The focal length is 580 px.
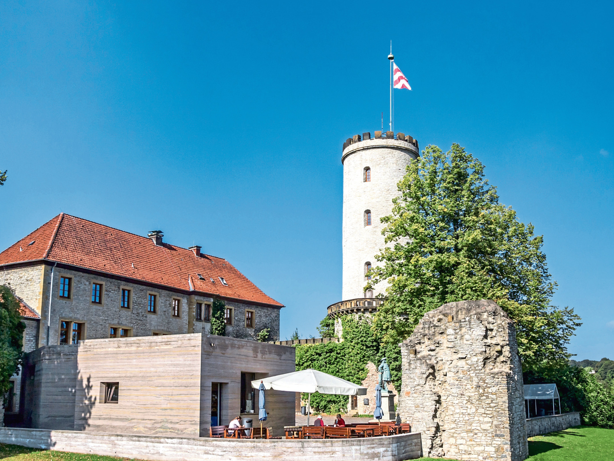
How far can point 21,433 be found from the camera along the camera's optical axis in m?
20.6

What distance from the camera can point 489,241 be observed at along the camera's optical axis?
2712cm

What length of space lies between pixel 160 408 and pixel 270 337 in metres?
25.2

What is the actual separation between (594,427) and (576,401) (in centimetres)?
188

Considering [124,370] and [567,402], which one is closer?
[124,370]

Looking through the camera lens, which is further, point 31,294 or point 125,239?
point 125,239

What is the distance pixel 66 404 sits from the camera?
2247 cm

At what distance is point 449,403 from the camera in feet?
61.0

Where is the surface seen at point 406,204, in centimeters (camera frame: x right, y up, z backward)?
(519, 137, -2997)

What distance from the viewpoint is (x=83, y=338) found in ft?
105

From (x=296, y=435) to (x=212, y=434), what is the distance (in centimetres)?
267

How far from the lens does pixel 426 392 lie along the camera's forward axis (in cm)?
1914

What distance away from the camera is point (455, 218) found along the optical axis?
28.5 meters

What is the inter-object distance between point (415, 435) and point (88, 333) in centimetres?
2091

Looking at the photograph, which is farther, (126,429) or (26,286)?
(26,286)

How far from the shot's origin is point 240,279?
4600cm

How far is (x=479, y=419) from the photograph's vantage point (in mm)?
17943

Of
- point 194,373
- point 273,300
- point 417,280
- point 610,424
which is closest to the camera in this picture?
point 194,373

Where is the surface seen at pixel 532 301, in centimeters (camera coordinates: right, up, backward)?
(1118, -354, -2822)

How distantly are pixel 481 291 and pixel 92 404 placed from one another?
16.5m

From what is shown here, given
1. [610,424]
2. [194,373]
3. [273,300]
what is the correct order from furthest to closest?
1. [273,300]
2. [610,424]
3. [194,373]

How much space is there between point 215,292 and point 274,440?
83.1 feet

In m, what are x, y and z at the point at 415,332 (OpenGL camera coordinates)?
(3.81, -3.57, -20.02)
